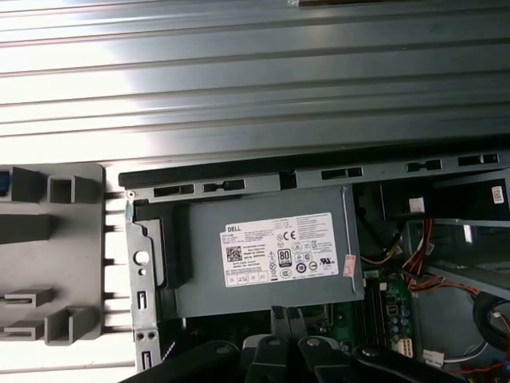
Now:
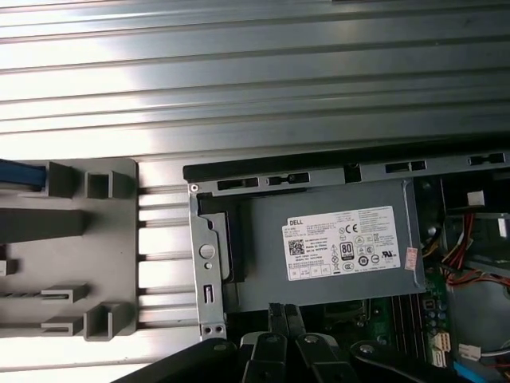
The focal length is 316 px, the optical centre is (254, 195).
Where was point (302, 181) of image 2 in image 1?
[237, 188]
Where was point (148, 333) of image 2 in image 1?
[113, 338]
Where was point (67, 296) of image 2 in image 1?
[30, 300]
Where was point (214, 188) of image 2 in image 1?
[151, 195]
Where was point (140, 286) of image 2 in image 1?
[106, 290]
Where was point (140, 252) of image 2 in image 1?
[106, 256]
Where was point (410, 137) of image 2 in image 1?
[376, 142]
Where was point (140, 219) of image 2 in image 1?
[107, 223]
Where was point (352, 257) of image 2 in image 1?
[290, 264]
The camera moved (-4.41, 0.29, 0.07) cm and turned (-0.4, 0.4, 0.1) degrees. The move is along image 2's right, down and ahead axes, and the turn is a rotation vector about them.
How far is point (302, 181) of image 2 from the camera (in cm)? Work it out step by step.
In image 1: (237, 188)
Lens distortion: small
Corrected for the turn = (237, 188) rotated by (0.4, -0.4, -0.1) degrees = (235, 186)
Parallax in x = 235 − 302 = -67 px
Pixels from centre = 235 − 254 = -19 px
Depth = (focal length × move right − pixels from centre × move ahead) / parallax = (316 × (-4.41) − (-19) × 0.07) / (-67) = (-1393.56 − (-1.33)) / (-67) = -1392.23 / (-67) = 20.8 cm
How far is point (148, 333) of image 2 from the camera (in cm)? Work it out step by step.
In image 1: (113, 338)
Lens distortion: small
Corrected for the turn = (113, 338) rotated by (0.4, -0.4, -0.1) degrees = (111, 336)
Parallax in x = 111 − 148 = -37 px
Pixels from centre = 111 − 254 = -143 px
Depth = (focal length × move right − pixels from centre × move ahead) / parallax = (316 × (-4.41) − (-143) × 0.07) / (-37) = (-1393.56 − (-10.01)) / (-37) = -1383.55 / (-37) = 37.4 cm
